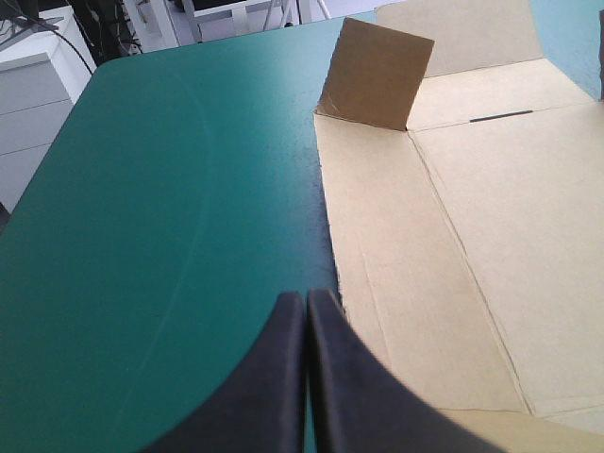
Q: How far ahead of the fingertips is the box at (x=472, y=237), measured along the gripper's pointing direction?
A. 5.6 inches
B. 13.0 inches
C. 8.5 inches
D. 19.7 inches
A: C.
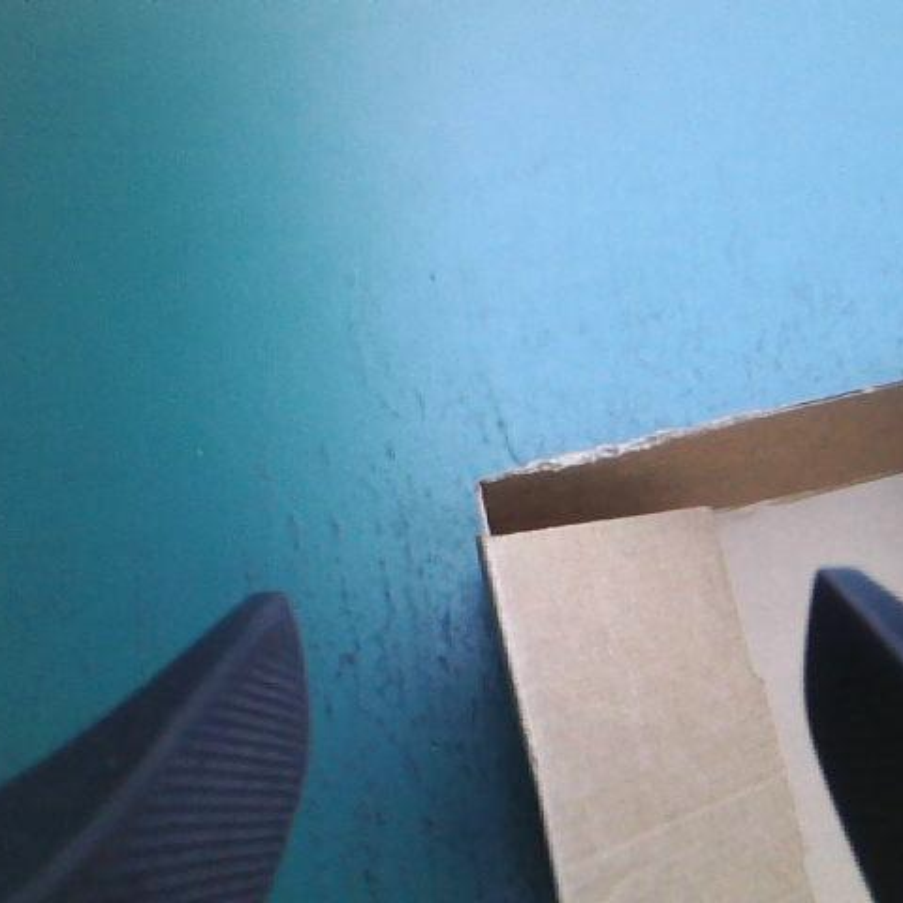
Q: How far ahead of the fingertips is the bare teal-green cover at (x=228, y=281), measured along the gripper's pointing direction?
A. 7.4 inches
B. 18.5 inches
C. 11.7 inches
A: C.
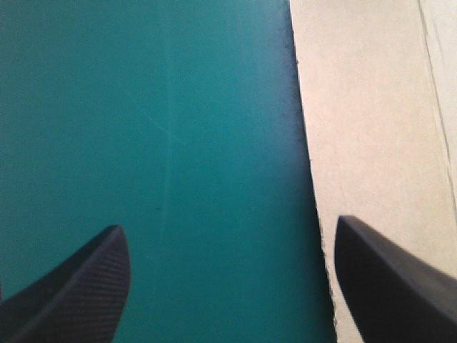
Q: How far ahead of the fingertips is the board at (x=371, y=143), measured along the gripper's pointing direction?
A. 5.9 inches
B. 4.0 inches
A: A.
